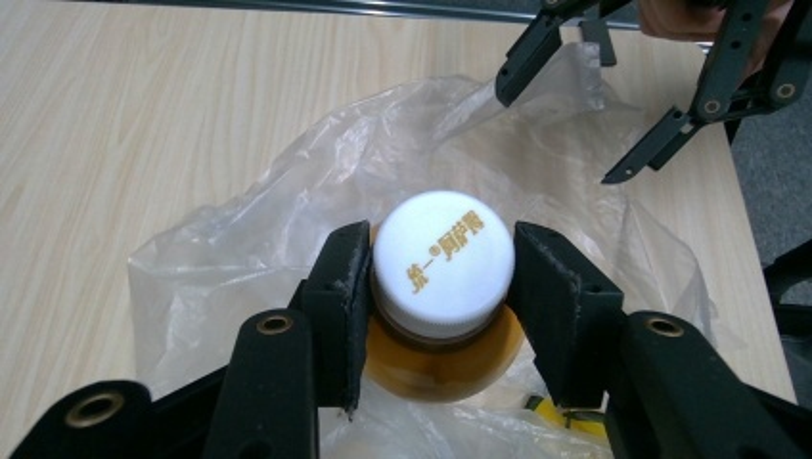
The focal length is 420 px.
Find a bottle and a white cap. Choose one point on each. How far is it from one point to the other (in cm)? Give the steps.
Bottle: pixel (443, 335), depth ≈ 9.0 cm
White cap: pixel (443, 243), depth ≈ 9.0 cm
Offset across the image ≈ 2.0 cm
Depth offset = 9.0 - 9.0 = 0.0 cm
Straight-line distance = √(offset across the image² + depth offset²) = √(2.0² + 0.0²) = 2.0 cm
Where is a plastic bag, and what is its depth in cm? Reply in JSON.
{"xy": [428, 138], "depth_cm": 28.2}
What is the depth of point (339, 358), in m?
0.07
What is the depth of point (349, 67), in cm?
31.5
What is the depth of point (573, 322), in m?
0.07
